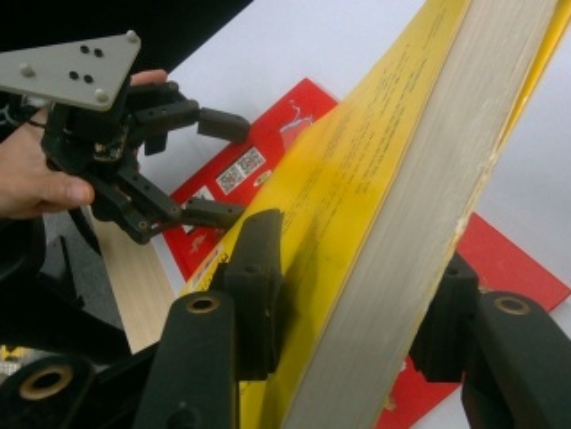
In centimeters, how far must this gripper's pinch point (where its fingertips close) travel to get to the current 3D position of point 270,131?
21.9

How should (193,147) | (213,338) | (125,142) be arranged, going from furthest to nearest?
(193,147), (125,142), (213,338)

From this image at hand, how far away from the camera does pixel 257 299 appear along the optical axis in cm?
7.2

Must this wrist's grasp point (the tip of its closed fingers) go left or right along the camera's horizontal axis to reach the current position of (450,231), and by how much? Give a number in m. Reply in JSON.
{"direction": "right", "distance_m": 0.017}

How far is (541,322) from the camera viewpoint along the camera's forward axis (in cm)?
6.3

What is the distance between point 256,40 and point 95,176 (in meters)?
0.233

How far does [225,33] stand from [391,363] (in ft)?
1.421

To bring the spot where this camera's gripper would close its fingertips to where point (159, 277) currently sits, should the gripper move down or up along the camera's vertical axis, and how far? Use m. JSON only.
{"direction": "down", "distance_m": 0.049}

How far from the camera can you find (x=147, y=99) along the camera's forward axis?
28.7 cm

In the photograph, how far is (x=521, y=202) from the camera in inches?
8.68

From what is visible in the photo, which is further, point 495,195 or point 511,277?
point 495,195

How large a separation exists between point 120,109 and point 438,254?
0.767 ft

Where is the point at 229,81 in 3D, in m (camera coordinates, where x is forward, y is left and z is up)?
(0.389, 0.056, 0.133)

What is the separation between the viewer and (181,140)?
37.6 cm

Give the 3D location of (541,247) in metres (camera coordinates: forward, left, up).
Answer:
(0.207, -0.140, -0.018)

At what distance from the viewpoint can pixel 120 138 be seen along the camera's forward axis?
0.257m

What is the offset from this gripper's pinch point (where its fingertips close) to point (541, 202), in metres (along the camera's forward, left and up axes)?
(0.104, -0.134, 0.013)

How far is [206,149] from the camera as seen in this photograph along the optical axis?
35.6cm

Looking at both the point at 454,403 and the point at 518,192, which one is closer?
the point at 454,403

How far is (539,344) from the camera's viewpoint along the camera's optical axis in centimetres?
5.8

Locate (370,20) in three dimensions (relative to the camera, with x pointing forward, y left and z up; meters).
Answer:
(0.339, -0.075, 0.171)

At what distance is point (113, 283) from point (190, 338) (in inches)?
13.38

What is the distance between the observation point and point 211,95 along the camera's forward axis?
391 mm

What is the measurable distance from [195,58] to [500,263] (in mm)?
371

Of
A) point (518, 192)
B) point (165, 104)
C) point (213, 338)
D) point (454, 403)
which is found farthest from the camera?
point (165, 104)

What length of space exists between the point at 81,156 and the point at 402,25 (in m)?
0.267
